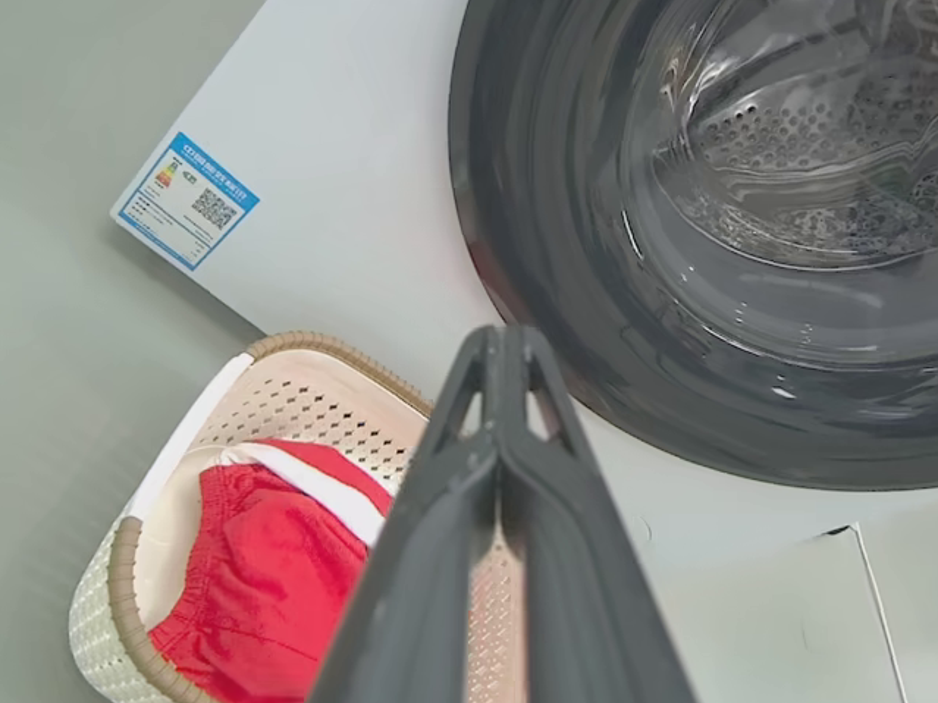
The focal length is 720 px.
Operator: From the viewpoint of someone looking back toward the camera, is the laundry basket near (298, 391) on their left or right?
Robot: right
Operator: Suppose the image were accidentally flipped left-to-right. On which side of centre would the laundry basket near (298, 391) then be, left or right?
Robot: right
